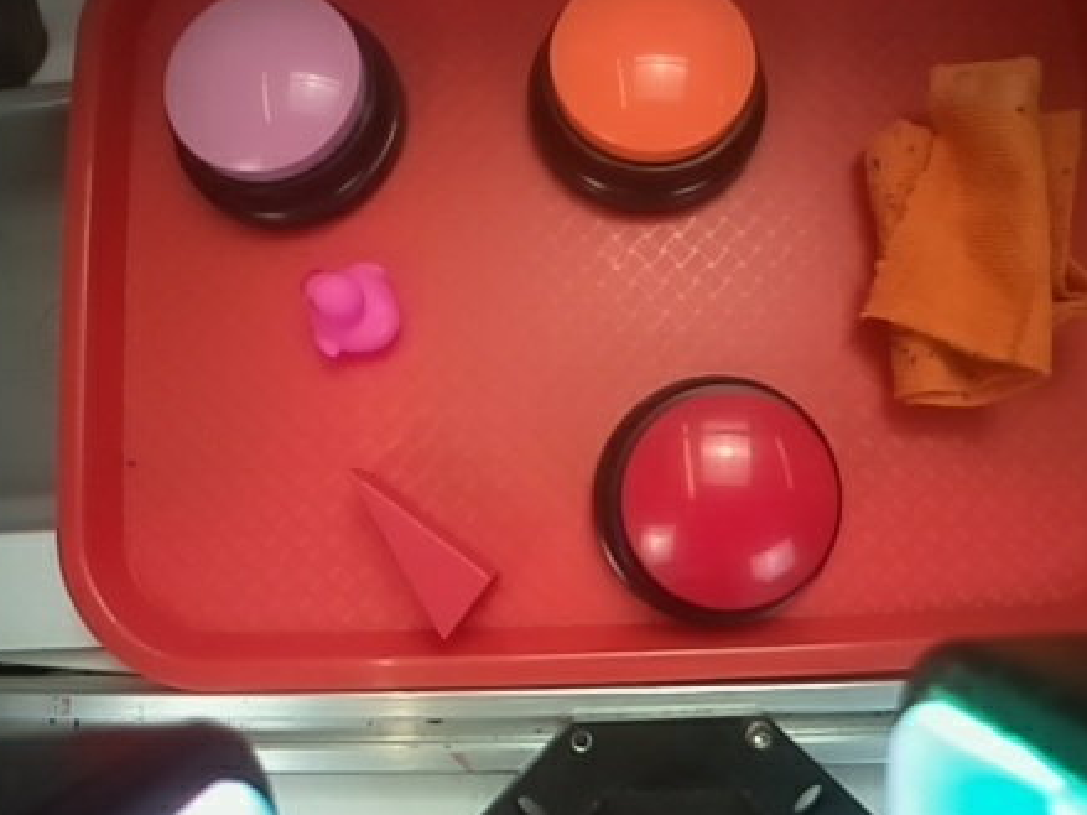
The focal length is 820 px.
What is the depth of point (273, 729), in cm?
28.5
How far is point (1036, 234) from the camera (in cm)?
26.0
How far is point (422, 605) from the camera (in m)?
0.29
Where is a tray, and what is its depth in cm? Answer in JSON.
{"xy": [169, 593], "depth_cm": 29.1}
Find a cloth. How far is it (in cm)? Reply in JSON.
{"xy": [974, 234], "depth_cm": 27.4}
